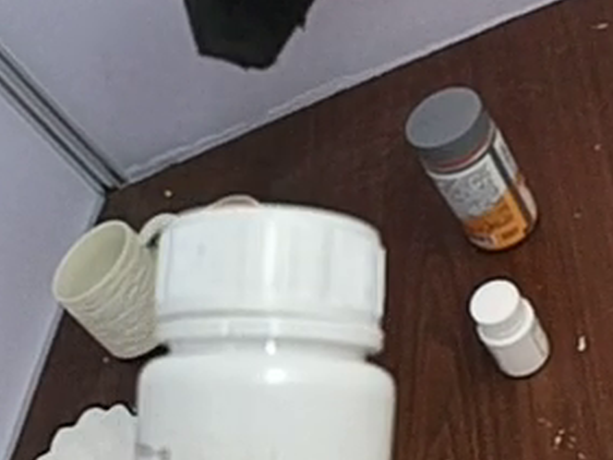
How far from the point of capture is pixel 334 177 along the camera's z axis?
2.150ft

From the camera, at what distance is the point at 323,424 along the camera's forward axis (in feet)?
0.260

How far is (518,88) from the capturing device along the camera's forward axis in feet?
1.946

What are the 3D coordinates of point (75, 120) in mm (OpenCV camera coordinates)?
(-292, -138, 891)

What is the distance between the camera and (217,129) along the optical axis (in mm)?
878

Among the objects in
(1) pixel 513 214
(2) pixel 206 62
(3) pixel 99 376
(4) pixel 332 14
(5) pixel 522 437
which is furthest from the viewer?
(2) pixel 206 62

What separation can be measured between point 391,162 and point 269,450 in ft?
1.833

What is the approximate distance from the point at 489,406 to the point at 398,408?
6.3 centimetres

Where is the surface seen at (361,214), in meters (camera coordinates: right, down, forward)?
(0.045, -0.012, 0.601)

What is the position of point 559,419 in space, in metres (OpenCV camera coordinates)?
(0.144, 0.107, 0.391)

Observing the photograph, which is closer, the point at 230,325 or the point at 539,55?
the point at 230,325

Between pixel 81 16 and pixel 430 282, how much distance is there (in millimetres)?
511

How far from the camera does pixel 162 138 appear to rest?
897 millimetres

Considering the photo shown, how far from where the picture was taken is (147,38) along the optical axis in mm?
791

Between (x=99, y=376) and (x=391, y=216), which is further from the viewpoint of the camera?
(x=99, y=376)

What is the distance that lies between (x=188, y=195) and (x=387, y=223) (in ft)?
0.908

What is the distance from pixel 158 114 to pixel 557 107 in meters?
0.495

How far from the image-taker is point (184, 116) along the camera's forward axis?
2.851ft

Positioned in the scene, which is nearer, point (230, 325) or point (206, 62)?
point (230, 325)

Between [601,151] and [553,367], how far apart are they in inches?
6.87

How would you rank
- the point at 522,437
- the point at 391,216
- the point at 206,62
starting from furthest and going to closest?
the point at 206,62 → the point at 391,216 → the point at 522,437

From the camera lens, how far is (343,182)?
2.106 feet

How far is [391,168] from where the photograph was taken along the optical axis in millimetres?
619
